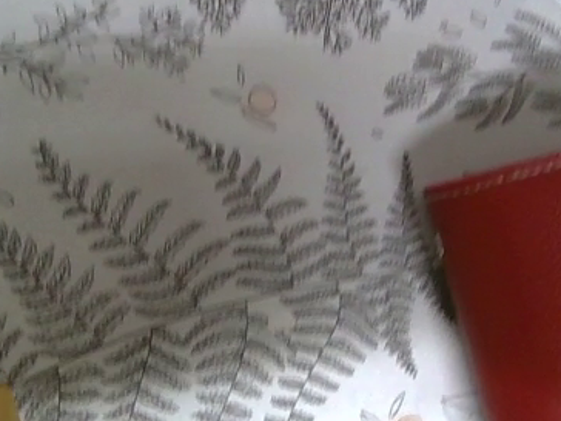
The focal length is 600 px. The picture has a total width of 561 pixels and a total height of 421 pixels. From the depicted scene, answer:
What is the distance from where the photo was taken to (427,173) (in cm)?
17.0

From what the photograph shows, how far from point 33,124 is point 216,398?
0.081m

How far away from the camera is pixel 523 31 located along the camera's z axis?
180 mm

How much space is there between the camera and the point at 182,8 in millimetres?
156

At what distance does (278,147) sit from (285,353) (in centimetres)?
5.4

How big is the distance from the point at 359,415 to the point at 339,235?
0.049 meters

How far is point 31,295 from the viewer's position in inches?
5.70

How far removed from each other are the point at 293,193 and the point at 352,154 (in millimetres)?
20

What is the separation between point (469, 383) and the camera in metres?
0.170

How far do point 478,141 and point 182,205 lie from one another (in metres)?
0.088

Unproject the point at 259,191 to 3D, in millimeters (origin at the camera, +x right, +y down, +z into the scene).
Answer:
(-5, -5, 159)

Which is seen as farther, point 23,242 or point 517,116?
point 517,116

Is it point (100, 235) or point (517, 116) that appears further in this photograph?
point (517, 116)

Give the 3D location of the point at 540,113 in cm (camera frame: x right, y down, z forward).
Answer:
(8.0, -3.0, 18.0)

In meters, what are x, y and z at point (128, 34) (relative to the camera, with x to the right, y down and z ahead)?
(-0.039, -0.045, 0.152)

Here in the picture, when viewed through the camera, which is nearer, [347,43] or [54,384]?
[54,384]

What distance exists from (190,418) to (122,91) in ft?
0.274

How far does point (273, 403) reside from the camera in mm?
157

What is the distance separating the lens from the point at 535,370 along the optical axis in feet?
0.498

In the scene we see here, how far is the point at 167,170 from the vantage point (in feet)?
0.503

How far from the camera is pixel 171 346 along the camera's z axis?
0.152m
